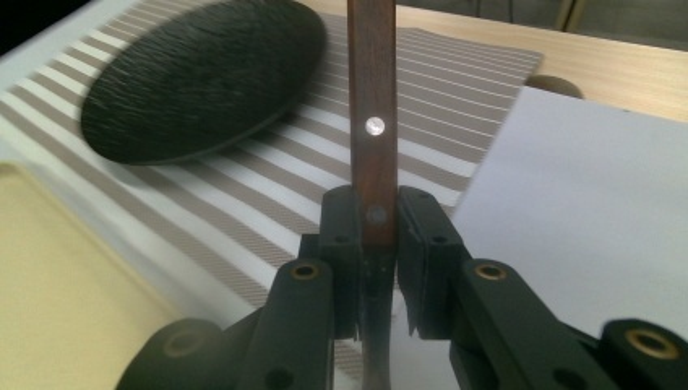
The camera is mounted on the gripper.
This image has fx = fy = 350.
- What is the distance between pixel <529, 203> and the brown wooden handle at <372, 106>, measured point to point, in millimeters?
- 136 mm.
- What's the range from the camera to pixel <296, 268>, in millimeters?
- 70 mm.
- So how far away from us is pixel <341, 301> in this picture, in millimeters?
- 72 mm.
